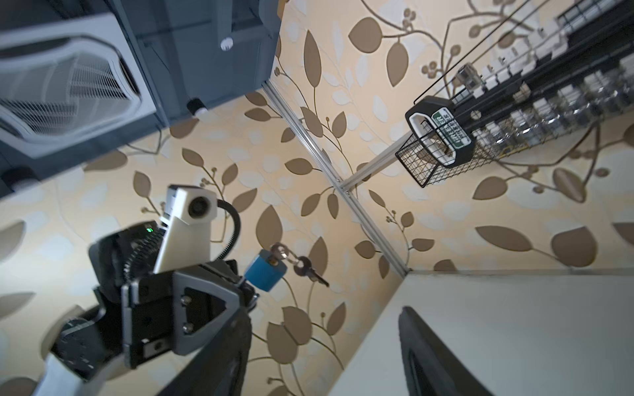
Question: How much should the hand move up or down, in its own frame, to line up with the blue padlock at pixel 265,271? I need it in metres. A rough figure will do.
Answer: down: 0.03

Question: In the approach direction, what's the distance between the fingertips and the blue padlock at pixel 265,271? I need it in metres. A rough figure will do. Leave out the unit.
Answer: 0.06

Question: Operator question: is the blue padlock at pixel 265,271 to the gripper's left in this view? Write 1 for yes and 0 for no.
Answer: 1

